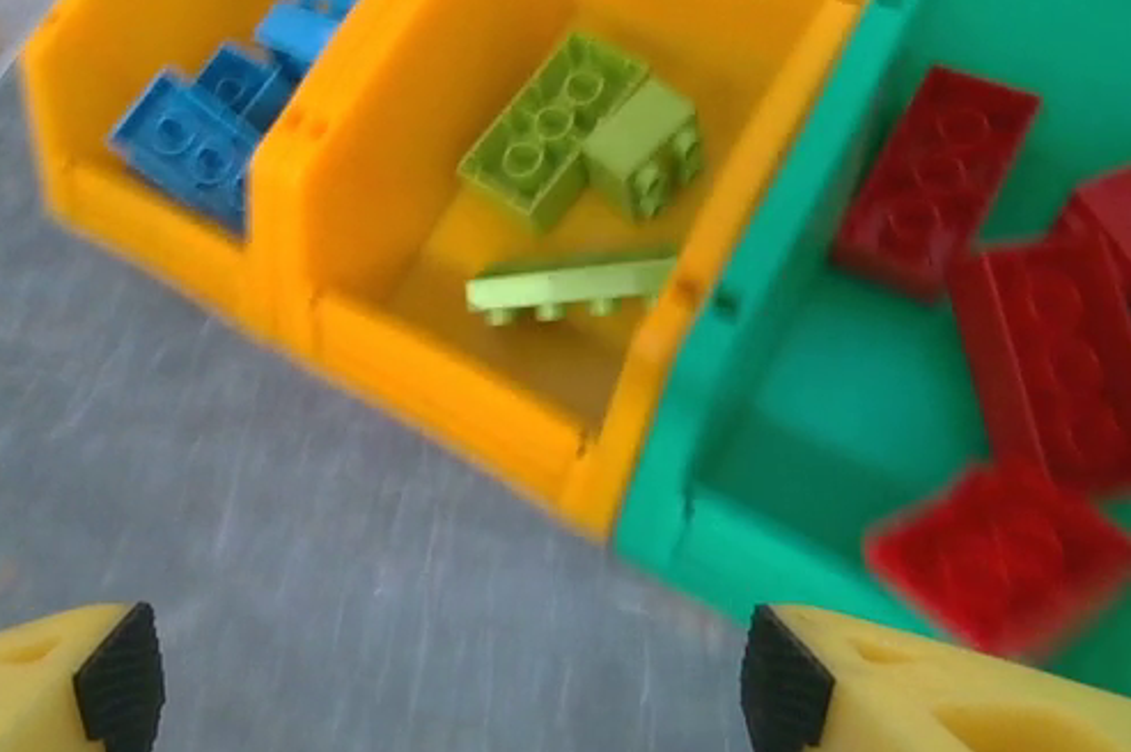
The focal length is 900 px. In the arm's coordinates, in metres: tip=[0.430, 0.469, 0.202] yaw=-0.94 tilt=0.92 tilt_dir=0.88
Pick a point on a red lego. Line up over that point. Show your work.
Red lego: at (1005, 558)
Where the gripper would land: (644, 686)
Error right in the picture ≈ 0.085 m
Error up in the picture ≈ 0.023 m
Picture right, in the arm's axes = (cos(yaw), sin(yaw)) = (cos(-0.94), sin(-0.94)) = (0.590, -0.808)
Picture up, in the arm's axes = (-sin(yaw), cos(yaw)) = (0.808, 0.590)
Move = error right · picture right + error up · picture up = 0.085 · (0.590, -0.808) + 0.023 · (0.808, 0.590) = (0.069, -0.055) m
Goal = tip + move = (0.430, 0.469) + (0.069, -0.055) = (0.499, 0.414) m
Distance to move = √(0.069² + (-0.055)²) = 0.088 m
Lined up to begin with (within 0.02 m)? 0.088 ≥ 0.02, so no
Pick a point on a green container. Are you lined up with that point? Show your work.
Green container: at (817, 409)
Where the gripper would land: (644, 686)
Error right in the picture ≈ 0.056 m
Error up in the picture ≈ 0.073 m
Picture right, in the arm's axes = (cos(yaw), sin(yaw)) = (cos(-0.94), sin(-0.94)) = (0.590, -0.808)
Picture up, in the arm's axes = (-sin(yaw), cos(yaw)) = (0.808, 0.590)
Move = error right · picture right + error up · picture up = 0.056 · (0.590, -0.808) + 0.073 · (0.808, 0.590) = (0.092, -0.002) m
Goal = tip + move = (0.430, 0.469) + (0.092, -0.002) = (0.522, 0.467) m
Distance to move = √(0.092² + (-0.002)²) = 0.092 m
Lined up (within 0.02 m)? 0.092 ≥ 0.02, so no
